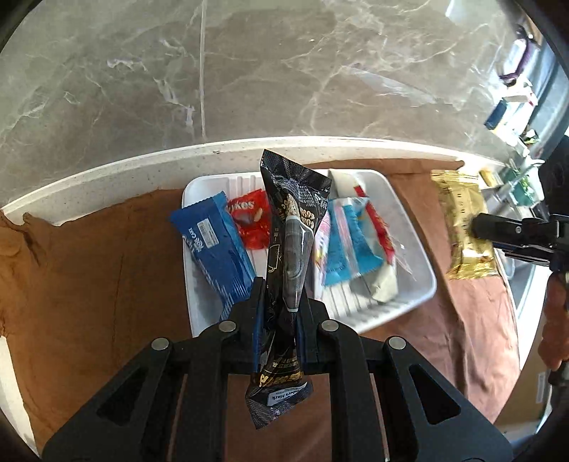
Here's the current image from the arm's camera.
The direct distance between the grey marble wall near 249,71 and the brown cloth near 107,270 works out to 9.9 inches.
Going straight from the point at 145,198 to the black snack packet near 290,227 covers 8.5 inches.
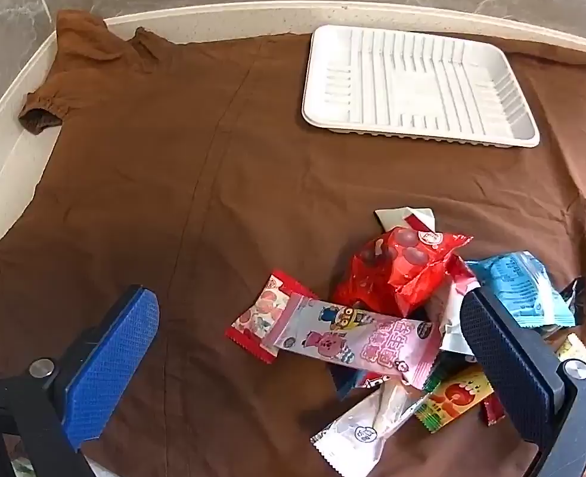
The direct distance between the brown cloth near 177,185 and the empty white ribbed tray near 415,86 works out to 12.4 inches.
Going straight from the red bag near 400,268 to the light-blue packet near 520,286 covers 4.6 inches.
